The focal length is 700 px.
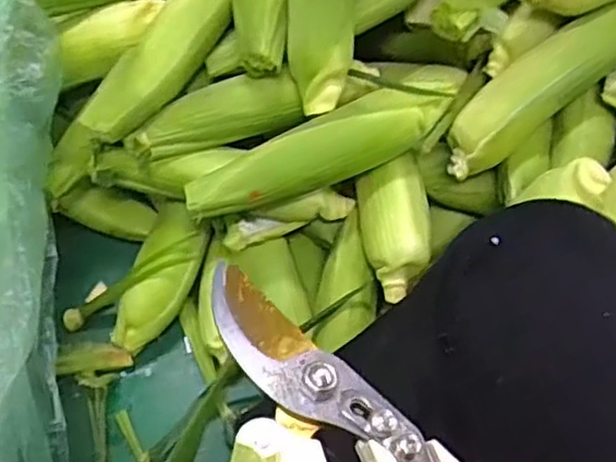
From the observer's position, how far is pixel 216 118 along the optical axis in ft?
2.010

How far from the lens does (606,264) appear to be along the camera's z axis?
0.416 meters

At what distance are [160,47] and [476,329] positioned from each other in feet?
1.173

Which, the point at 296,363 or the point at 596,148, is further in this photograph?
the point at 596,148

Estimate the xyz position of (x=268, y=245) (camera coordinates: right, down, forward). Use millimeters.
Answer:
(-37, 14, 658)

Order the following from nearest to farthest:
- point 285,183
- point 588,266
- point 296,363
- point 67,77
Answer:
1. point 296,363
2. point 588,266
3. point 285,183
4. point 67,77

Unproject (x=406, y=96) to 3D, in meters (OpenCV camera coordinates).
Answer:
(0.081, -0.111, 0.579)

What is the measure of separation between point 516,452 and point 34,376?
350mm

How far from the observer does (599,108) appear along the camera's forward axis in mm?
598

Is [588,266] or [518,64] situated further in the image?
[518,64]

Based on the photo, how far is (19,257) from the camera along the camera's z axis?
0.430 metres

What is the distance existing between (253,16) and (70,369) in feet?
1.240

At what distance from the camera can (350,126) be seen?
57.2 centimetres

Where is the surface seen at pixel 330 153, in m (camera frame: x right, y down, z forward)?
(0.019, -0.064, 0.577)

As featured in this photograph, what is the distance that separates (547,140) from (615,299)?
0.819ft

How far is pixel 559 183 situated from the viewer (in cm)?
53.7

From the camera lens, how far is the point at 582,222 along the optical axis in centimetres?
42.2

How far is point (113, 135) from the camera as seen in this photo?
597 millimetres

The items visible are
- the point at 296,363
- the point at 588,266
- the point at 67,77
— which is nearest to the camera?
the point at 296,363

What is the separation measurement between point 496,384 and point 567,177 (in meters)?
0.204

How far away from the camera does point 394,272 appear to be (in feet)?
1.976

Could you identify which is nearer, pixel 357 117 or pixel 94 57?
pixel 357 117

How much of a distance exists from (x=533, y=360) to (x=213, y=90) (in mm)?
356
